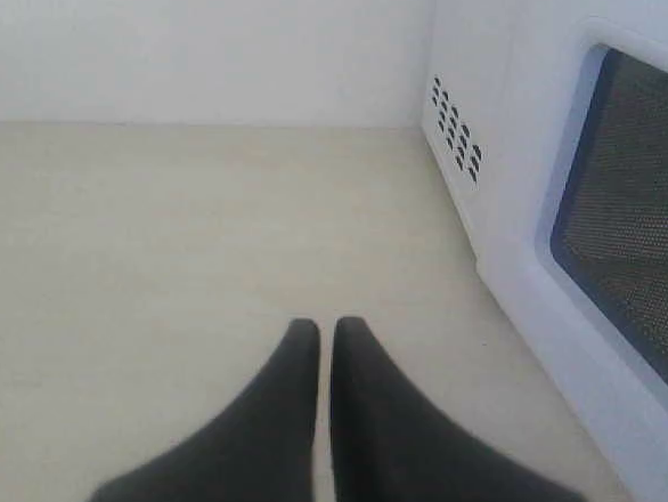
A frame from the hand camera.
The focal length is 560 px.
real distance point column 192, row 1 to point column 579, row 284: 46.9 centimetres.
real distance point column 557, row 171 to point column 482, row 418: 14.9 centimetres.
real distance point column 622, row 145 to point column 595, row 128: 2.1 centimetres.
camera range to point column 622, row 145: 28.1 centimetres.
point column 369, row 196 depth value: 54.0 centimetres.
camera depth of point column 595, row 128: 29.8 centimetres.
